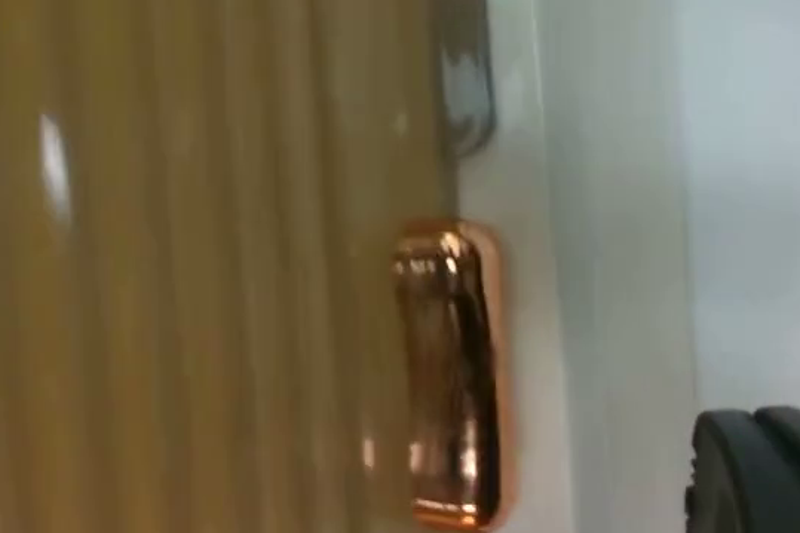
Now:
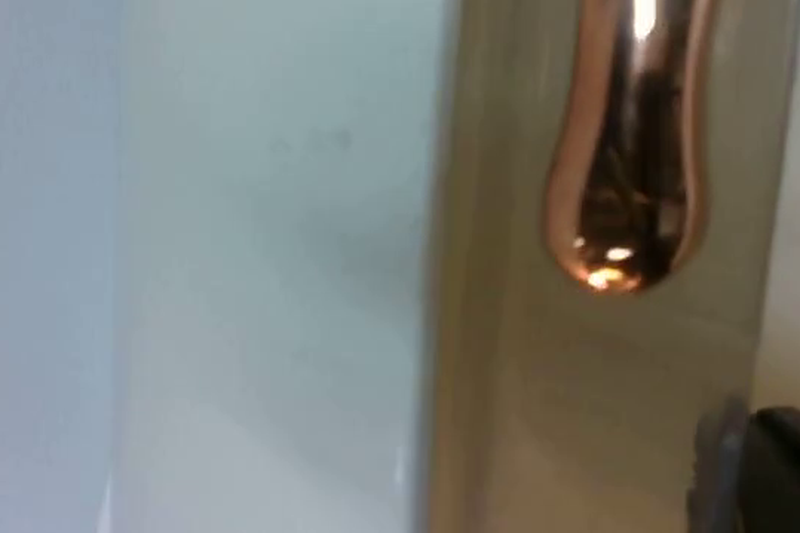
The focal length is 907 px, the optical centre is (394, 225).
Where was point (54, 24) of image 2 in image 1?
out of view
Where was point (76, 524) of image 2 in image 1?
out of view
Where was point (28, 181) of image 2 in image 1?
out of view
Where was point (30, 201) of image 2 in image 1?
out of view
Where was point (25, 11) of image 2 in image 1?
out of view
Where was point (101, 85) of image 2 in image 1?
out of view
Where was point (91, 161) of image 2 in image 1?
out of view
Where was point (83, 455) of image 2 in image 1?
out of view
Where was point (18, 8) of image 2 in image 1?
out of view
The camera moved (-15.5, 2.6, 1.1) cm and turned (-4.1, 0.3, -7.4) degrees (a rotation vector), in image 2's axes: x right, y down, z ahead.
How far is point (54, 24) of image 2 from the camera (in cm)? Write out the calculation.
Match in image 1: out of view, so can't triangulate
Depth by eye ≈ 42.0 cm
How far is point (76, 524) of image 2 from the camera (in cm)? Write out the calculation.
Match in image 1: out of view, so can't triangulate
Depth by eye ≈ 53.8 cm
